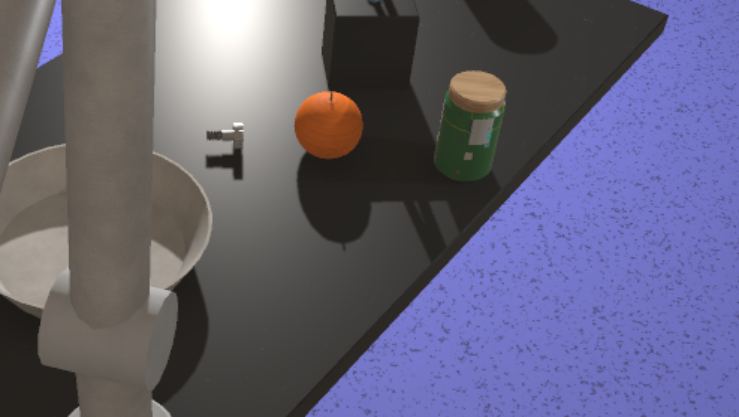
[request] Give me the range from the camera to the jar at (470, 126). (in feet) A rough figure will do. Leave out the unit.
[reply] 4
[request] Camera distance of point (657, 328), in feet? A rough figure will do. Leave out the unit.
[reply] 7
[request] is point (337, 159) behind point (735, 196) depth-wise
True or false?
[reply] false
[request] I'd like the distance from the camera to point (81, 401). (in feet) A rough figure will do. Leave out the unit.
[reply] 3
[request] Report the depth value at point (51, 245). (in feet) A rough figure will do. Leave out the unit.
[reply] 4
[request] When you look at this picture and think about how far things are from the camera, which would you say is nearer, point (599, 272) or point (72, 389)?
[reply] point (72, 389)
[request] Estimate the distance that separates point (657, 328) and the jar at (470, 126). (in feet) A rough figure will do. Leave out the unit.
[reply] 4
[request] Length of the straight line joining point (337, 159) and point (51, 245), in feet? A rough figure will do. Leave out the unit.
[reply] 1
